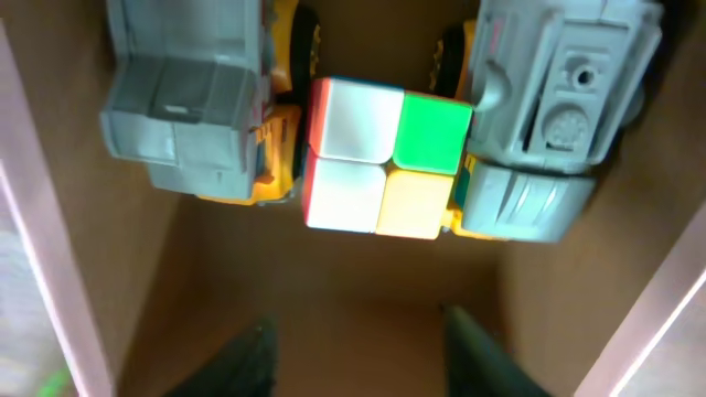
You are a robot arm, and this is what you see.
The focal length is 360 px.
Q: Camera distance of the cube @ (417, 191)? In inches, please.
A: 4.8 inches
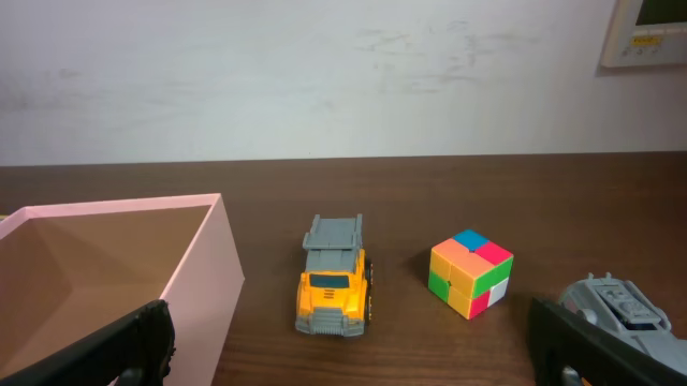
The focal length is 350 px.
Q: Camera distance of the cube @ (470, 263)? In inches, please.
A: 11.5 inches
